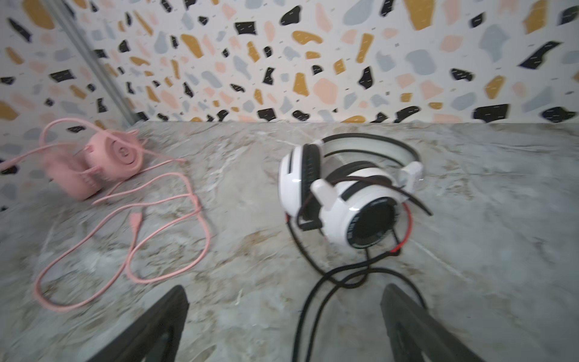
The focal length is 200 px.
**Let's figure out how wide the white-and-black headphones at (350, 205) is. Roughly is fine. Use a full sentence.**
In reality, the white-and-black headphones at (350, 205) is 18 cm wide.

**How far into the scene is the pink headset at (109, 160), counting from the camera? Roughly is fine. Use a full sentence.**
The z-distance from the camera to the pink headset at (109, 160) is 41 cm.

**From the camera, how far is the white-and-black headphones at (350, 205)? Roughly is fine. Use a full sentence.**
The white-and-black headphones at (350, 205) has a depth from the camera of 20 cm.

